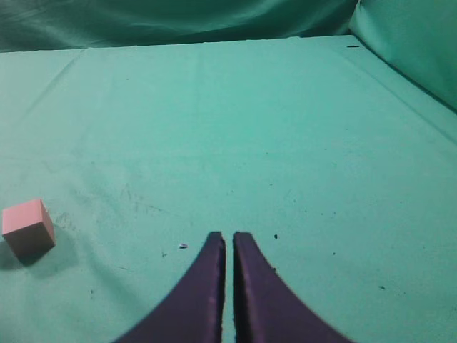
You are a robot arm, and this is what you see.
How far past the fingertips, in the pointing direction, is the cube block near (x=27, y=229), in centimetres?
~13.8 centimetres
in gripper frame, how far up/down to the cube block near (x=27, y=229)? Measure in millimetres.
95 millimetres down
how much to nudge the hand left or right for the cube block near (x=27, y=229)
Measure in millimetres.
157 millimetres to the left
